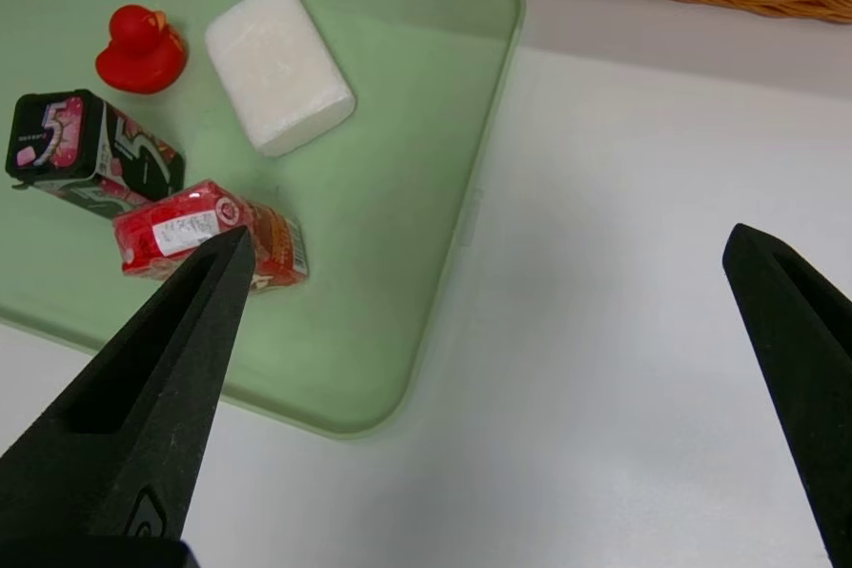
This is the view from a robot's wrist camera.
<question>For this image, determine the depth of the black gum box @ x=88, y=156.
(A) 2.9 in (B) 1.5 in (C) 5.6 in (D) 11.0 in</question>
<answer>D</answer>
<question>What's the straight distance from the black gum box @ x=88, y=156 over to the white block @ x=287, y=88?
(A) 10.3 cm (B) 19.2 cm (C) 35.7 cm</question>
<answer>A</answer>
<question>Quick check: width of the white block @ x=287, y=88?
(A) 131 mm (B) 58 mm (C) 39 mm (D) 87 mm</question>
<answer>B</answer>
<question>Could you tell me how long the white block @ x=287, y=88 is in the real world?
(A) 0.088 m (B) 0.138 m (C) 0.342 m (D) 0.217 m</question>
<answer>A</answer>
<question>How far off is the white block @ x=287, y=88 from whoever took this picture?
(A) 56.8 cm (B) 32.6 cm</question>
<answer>B</answer>
